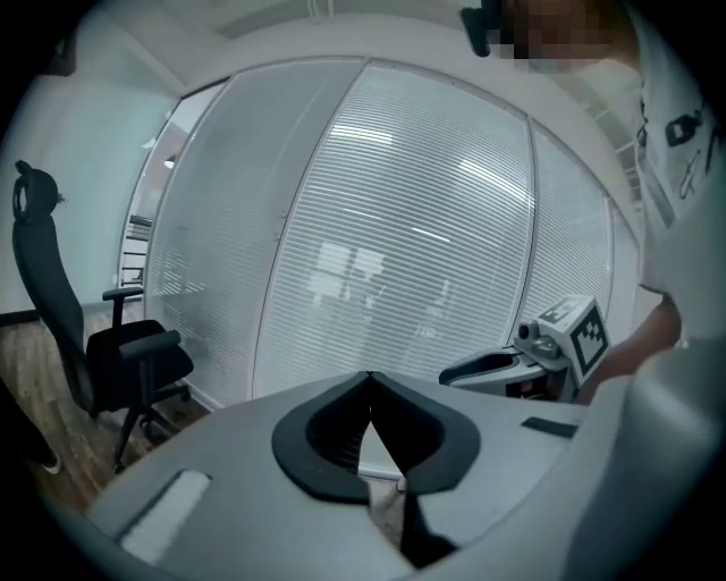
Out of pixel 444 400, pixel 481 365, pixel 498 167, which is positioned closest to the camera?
pixel 444 400

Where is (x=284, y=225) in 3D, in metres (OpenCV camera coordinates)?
(-0.335, -0.277, 0.656)

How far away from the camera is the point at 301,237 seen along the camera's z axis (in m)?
0.672

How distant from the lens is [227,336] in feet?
2.303

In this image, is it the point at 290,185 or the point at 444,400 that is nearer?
the point at 444,400

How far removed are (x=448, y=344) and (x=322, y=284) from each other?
0.587 meters

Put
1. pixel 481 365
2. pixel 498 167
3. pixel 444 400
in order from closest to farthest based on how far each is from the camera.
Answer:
pixel 444 400 → pixel 481 365 → pixel 498 167

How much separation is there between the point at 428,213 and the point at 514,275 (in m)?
0.498

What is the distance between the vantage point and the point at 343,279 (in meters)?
0.675

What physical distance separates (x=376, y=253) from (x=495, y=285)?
548mm

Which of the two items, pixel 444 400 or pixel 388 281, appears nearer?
pixel 444 400

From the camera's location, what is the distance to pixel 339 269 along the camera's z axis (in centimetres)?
67.4

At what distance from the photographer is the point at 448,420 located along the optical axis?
0.174ft

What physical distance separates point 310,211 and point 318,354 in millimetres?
607

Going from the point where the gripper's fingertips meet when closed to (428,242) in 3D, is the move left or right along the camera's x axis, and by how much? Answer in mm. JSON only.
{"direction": "right", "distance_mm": 251}

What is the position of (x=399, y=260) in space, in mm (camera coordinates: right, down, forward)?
(142, -121, 662)

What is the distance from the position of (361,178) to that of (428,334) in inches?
27.87

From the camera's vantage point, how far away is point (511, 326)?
65.3 centimetres

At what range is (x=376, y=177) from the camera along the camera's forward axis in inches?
25.21

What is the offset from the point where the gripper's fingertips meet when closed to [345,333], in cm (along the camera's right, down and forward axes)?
(-8.4, 11.9, 57.6)

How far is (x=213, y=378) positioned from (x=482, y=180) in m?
1.727

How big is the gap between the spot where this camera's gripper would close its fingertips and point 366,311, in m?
0.569

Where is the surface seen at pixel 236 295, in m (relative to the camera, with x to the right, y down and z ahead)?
(-0.589, 0.021, 0.687)

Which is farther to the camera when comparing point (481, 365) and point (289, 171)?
point (289, 171)

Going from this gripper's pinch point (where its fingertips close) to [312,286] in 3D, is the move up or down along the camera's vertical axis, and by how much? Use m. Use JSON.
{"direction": "up", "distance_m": 0.072}

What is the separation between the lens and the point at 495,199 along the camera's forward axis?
0.620 metres

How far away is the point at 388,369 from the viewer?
68.3 centimetres
